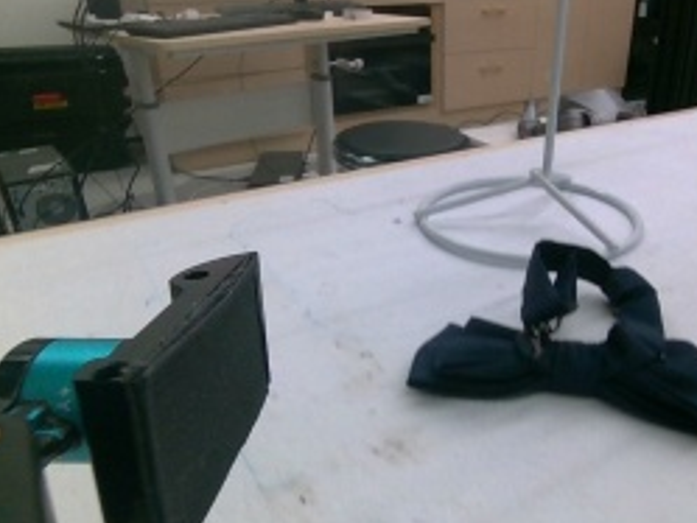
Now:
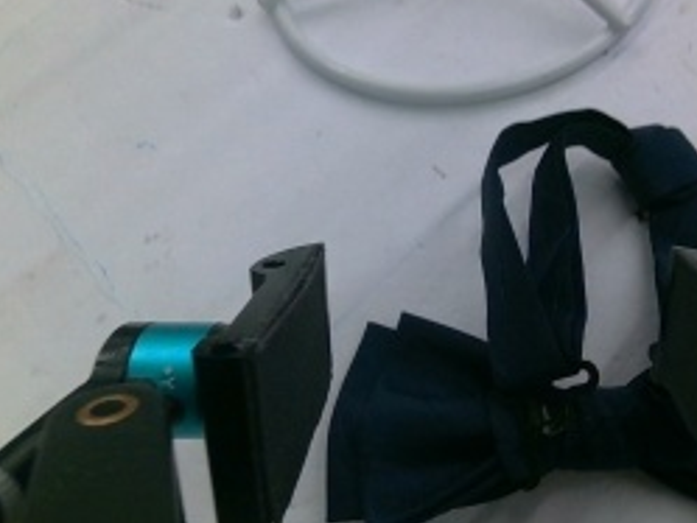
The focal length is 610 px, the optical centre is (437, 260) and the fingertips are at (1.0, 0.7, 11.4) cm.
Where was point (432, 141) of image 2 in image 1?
[499, 275]
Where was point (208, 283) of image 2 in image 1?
[356, 303]
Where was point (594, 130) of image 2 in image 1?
[592, 259]
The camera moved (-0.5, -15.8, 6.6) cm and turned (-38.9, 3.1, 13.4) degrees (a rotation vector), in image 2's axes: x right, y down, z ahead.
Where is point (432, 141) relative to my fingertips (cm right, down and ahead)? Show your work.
Same point in image 1: (499, 275)
Lens distortion: small
With the camera's turn undone = (499, 275) rotated by (38.9, -3.1, -13.4) degrees = (420, -219)
Parallax in y = -219 - 141 = -360 px
Pixels from centre = -219 - 260 = -479 px
Depth = (focal length * move down - pixels from centre * move ahead) / parallax = (610 * (-15.8) - (-479) * 6.6) / (-360) = (-9638 - (-3161.4)) / (-360) = -6476.6 / (-360) = 18.0 cm
Right of the camera = (x - centre x) * depth / focal length = (432 - 437) * 18.0 / 610 = -0.1 cm
Down from the camera = (y - centre y) * depth / focal length = (141 - 260) * 18.0 / 610 = -3.5 cm
Offset = (right, down, depth) - fingertips = (-0.1, -3.5, 18.0) - (1.0, 0.7, 11.4) = (-1.1, -4.2, 6.6) cm
Between the fingers? no
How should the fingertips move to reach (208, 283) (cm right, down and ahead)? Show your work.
Same point in image 1: (356, 303)
Lens distortion: small
With the camera's turn undone = (356, 303) rotated by (38.9, -3.1, -13.4) degrees = (259, -133)
Parallax in y = -133 - 283 = -416 px
Pixels from centre = -133 - 260 = -393 px
Depth = (focal length * move down - pixels from centre * move ahead) / parallax = (610 * (-15.8) - (-393) * 6.6) / (-416) = (-9638 - (-2593.8)) / (-416) = -7044.2 / (-416) = 16.9 cm
Right of the camera = (x - centre x) * depth / focal length = (208 - 437) * 16.9 / 610 = -6.3 cm
Down from the camera = (y - centre y) * depth / focal length = (283 - 260) * 16.9 / 610 = 0.6 cm
Offset = (right, down, depth) - fingertips = (-6.3, 0.6, 16.9) - (1.0, 0.7, 11.4) = (-7.3, -0.1, 5.5) cm
Between the fingers? no
